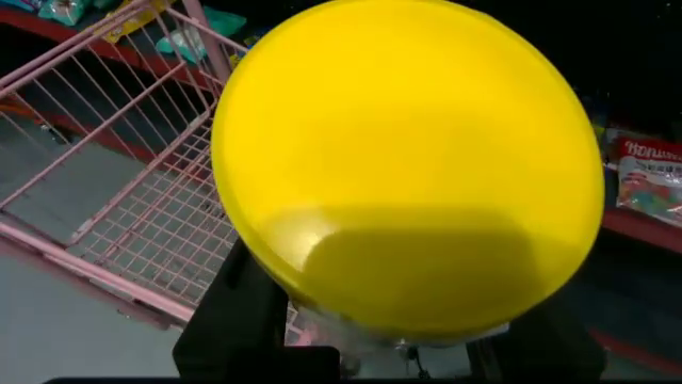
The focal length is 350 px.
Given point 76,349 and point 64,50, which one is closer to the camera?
point 64,50

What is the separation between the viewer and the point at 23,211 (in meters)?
1.09

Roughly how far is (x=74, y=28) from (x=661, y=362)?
168.3 centimetres

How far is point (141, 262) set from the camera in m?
1.02

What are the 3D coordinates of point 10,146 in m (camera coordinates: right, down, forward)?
(-1.186, -0.180, 1.216)

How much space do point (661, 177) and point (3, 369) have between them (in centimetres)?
152.8

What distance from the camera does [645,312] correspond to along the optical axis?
3.022 ft

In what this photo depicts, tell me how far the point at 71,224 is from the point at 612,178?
56.59 inches

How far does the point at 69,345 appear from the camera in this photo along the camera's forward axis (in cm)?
89.7

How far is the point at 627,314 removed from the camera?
920 mm

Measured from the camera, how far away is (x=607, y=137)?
70.0 centimetres

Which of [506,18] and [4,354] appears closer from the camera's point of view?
[506,18]

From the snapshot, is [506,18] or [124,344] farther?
[124,344]

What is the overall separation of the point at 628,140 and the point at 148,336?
120.8cm

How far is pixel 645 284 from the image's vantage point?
0.94 meters

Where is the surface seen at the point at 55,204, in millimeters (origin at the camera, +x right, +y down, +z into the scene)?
(-938, 22, 1113)

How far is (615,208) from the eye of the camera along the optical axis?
0.65m
